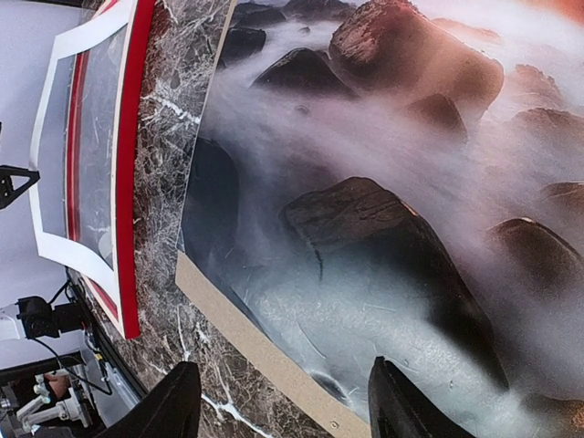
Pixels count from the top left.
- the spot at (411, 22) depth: 4.0 inches.
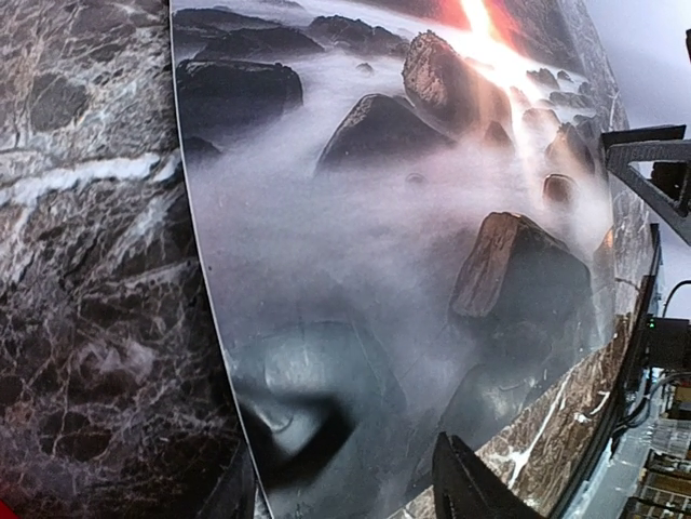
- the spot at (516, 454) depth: 7.0 inches.
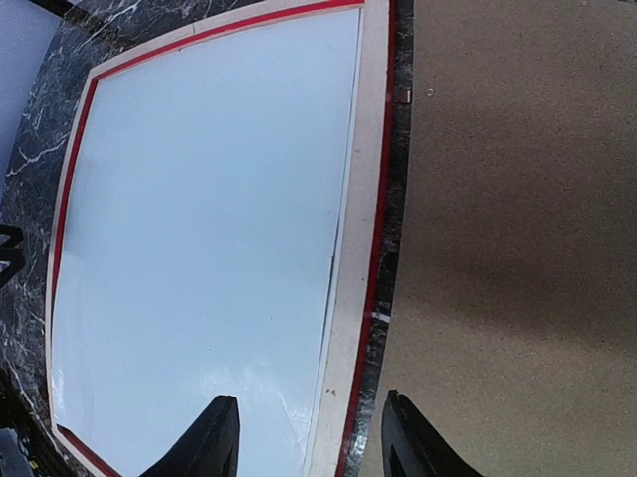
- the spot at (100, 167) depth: 11.5 inches.
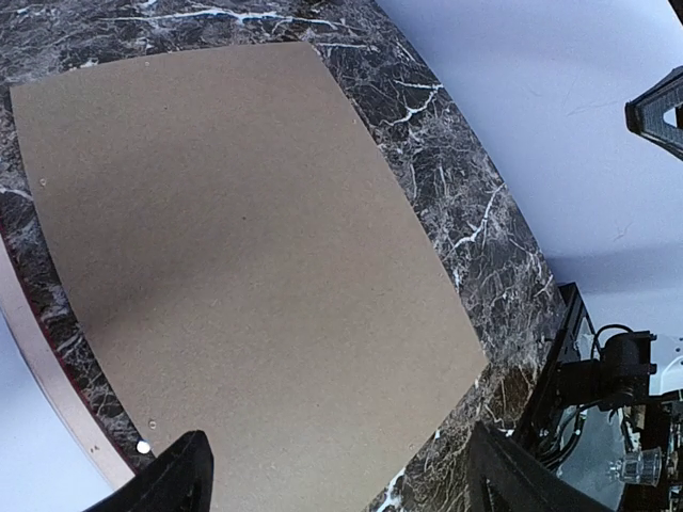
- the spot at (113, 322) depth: 7.6 inches.
